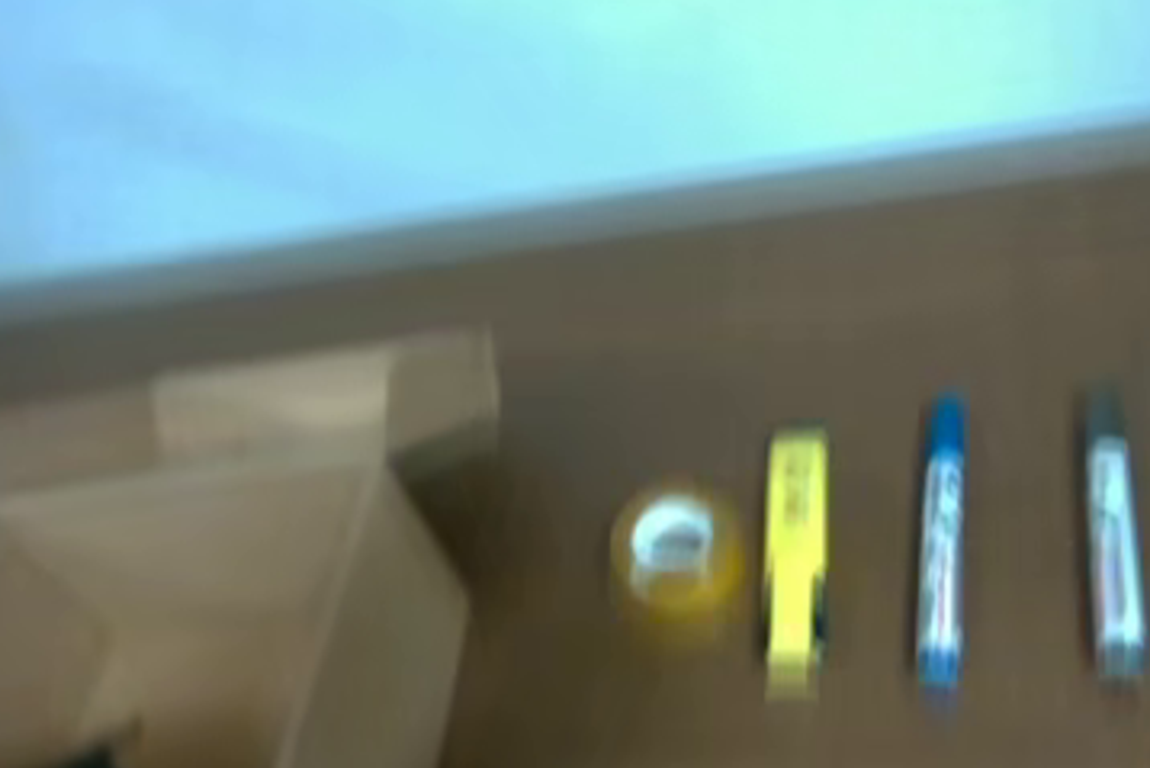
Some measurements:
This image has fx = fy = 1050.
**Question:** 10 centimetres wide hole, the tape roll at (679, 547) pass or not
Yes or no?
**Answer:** Yes

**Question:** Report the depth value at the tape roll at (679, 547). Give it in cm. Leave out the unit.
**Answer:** 45.3

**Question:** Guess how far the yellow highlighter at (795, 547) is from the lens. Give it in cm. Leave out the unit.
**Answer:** 43.6

